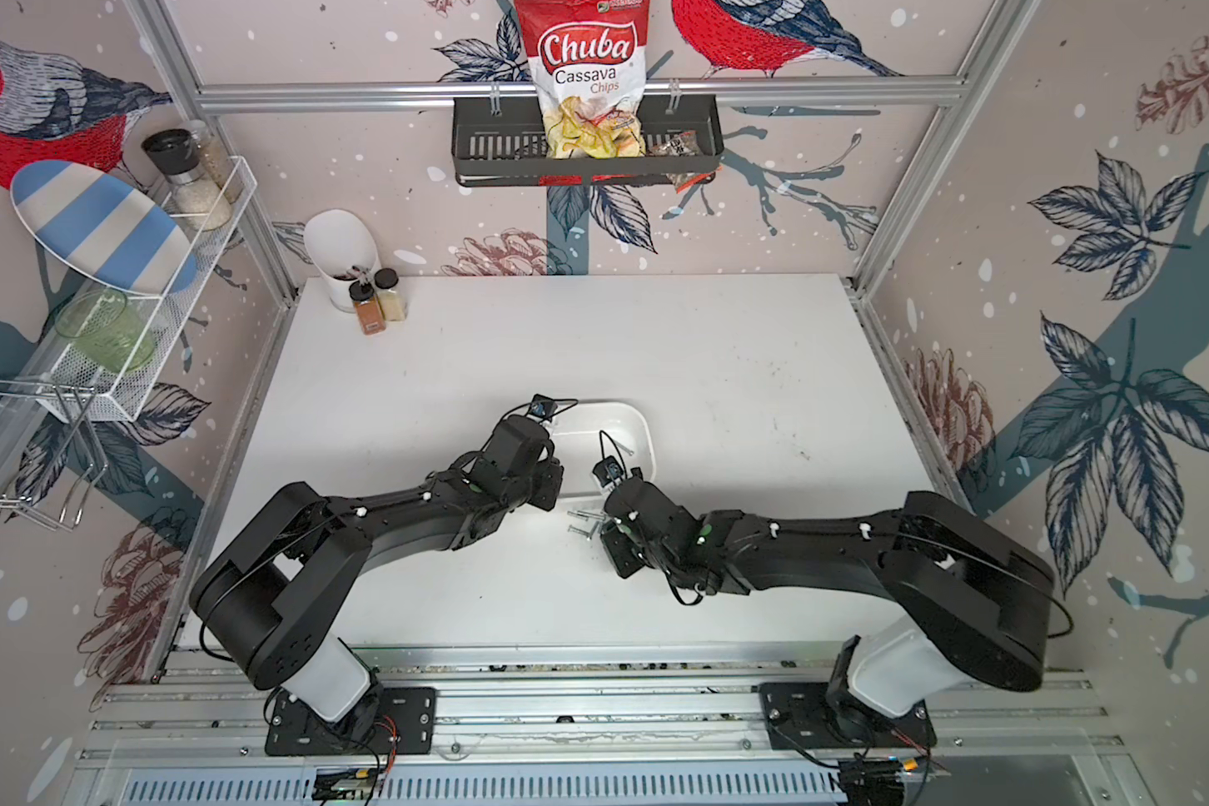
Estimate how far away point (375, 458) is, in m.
0.999
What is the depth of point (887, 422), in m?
1.039
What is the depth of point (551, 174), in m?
0.907
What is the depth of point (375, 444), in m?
1.013
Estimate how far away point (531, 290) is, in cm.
125.6
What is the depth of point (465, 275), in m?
1.268
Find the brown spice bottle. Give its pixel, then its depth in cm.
(371, 318), 112.9 cm
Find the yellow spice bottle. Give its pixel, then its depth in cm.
(389, 292), 112.1 cm
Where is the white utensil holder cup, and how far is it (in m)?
(340, 244), 1.129 m
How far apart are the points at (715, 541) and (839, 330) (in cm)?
70.3
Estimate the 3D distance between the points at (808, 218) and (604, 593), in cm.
81.3
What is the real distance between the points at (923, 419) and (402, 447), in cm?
92.0
